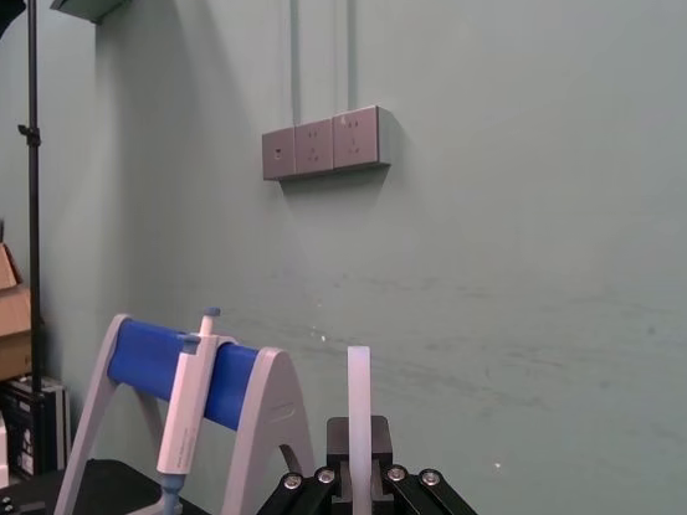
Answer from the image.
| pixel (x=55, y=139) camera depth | 1613 mm. |
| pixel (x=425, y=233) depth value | 733 mm. |
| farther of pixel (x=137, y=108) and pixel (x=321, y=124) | Pixel (x=137, y=108). |
